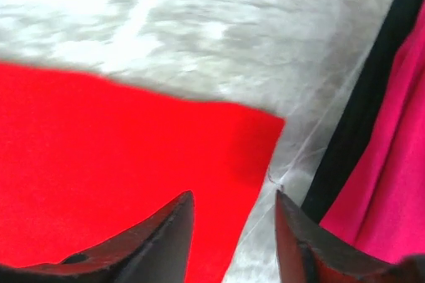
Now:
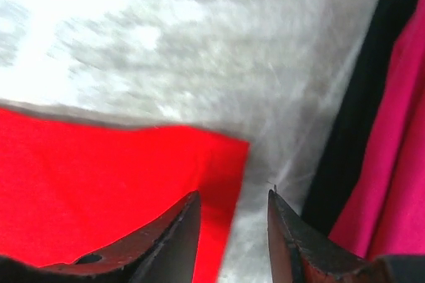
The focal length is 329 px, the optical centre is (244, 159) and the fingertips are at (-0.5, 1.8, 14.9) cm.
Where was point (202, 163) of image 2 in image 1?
[242, 135]
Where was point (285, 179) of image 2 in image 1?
[303, 152]
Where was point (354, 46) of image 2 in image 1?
[364, 51]
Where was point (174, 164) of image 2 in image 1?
[220, 133]
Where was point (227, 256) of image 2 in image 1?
[251, 215]
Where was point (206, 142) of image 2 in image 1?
[248, 116]
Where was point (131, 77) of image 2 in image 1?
[199, 59]
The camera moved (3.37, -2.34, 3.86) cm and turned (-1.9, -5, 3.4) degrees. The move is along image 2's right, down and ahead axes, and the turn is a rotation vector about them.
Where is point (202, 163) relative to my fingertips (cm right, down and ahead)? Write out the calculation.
Match in image 1: (242, 135)
Lens distortion: small
With the camera's turn undone = (242, 135) rotated by (1.9, 5, -3.4) degrees = (269, 123)
Parallax in x = 269 - 202 = 67 px
Pixels from centre = 269 - 244 = 25 px
Depth = (focal length * move right - pixels from centre * move ahead) / parallax = (329 * 3.37 - 25 * 3.86) / 67 = (1108.73 - 96.5) / 67 = 1012.23 / 67 = 15.1 cm
Right of the camera = (x - centre x) * depth / focal length = (202 - 244) * 15.1 / 329 = -1.9 cm
Down from the camera = (y - centre y) * depth / focal length = (163 - 159) * 15.1 / 329 = 0.2 cm
Offset = (right, down, depth) - fingertips = (-1.9, 0.2, 15.1) - (-0.5, 1.8, 14.9) = (-1.4, -1.6, 0.2) cm
Between the fingers? maybe
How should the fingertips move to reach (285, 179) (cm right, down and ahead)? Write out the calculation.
Match in image 1: (303, 152)
Lens distortion: small
With the camera's turn undone = (303, 152) rotated by (1.9, 5, -3.4) degrees = (332, 136)
Parallax in x = 332 - 285 = 47 px
Pixels from centre = 332 - 244 = 88 px
Depth = (focal length * move right - pixels from centre * move ahead) / parallax = (329 * 3.37 - 88 * 3.86) / 47 = (1108.73 - 339.68) / 47 = 769.05 / 47 = 16.4 cm
Right of the camera = (x - centre x) * depth / focal length = (285 - 244) * 16.4 / 329 = 2.0 cm
Down from the camera = (y - centre y) * depth / focal length = (179 - 159) * 16.4 / 329 = 1.0 cm
Offset = (right, down, depth) - fingertips = (2.0, 1.0, 16.4) - (-0.5, 1.8, 14.9) = (2.5, -0.8, 1.5) cm
Between the fingers? no
